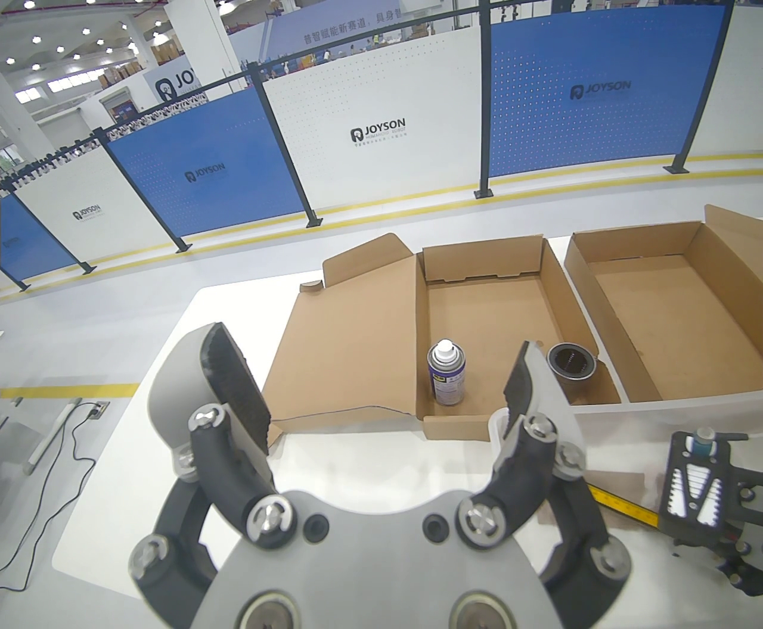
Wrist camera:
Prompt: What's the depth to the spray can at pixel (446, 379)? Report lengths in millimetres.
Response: Roughly 334 millimetres from the viewpoint.

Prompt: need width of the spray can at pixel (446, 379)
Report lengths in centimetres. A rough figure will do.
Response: I'd say 4 centimetres.

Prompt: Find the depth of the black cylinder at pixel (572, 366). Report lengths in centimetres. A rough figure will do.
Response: I'd estimate 33 centimetres.

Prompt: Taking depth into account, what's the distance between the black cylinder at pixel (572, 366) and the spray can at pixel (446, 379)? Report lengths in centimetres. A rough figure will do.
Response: Best guess: 15 centimetres.

